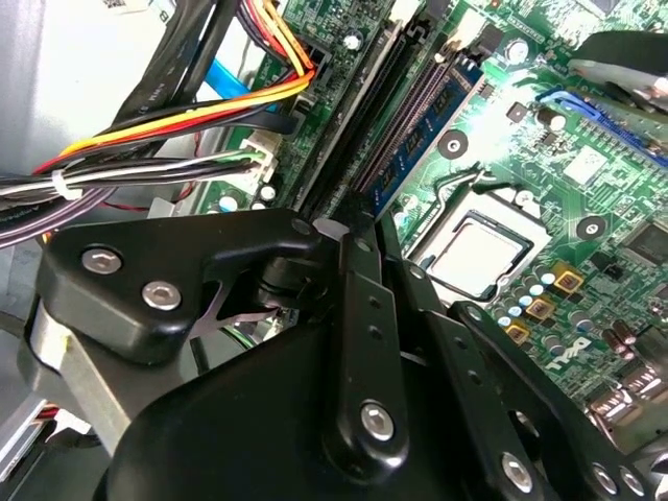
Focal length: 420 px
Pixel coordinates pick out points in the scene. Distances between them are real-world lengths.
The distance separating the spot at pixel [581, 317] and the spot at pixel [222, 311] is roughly 18.3 centimetres.
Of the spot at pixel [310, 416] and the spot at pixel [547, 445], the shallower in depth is the spot at pixel [310, 416].
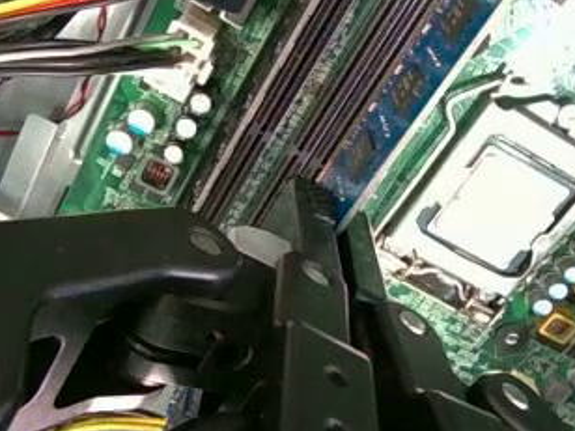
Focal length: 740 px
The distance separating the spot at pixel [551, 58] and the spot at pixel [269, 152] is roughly 8.4 centimetres.
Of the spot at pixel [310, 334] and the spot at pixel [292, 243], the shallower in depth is the spot at pixel [310, 334].
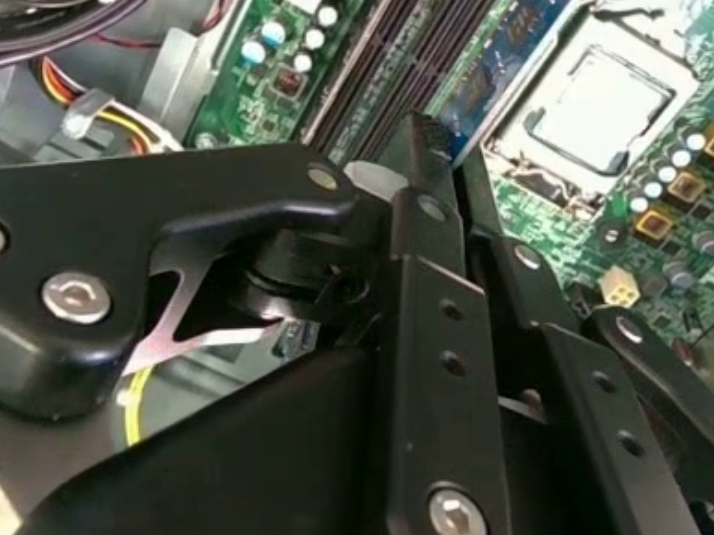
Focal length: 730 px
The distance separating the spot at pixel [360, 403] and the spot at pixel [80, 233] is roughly 3.7 centimetres.
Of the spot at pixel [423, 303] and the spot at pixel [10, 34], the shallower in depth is the spot at pixel [423, 303].
